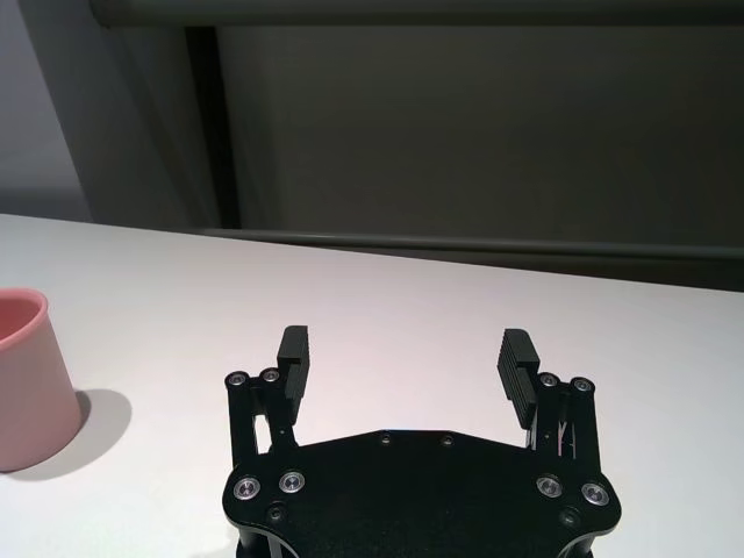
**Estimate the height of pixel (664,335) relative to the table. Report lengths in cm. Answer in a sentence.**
Its height is 0.0 cm.

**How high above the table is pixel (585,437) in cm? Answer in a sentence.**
Its height is 11.4 cm.

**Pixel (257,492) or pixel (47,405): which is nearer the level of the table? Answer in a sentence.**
It's pixel (47,405).

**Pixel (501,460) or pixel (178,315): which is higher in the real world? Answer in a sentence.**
Pixel (501,460) is higher.

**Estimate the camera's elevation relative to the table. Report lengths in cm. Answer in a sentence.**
It's 21.7 cm up.

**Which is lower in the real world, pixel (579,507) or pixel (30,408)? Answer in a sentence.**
It's pixel (30,408).

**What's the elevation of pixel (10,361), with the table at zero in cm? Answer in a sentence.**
It's 7.2 cm up.

